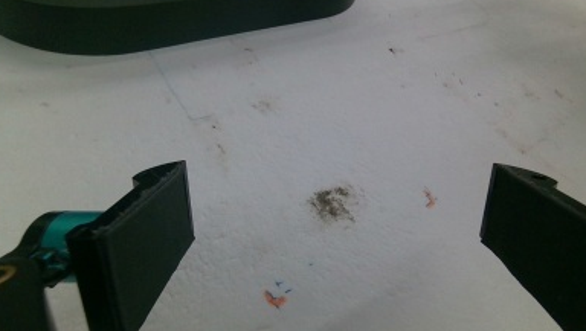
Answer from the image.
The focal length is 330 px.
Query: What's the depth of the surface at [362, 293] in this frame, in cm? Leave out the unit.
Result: 14.0
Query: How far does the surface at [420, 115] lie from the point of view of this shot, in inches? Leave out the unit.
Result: 8.6
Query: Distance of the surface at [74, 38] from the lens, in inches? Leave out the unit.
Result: 7.4
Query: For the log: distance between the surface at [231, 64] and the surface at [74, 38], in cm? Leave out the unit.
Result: 8.8
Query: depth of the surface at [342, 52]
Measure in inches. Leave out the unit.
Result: 9.7
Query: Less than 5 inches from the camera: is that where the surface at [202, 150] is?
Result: nope
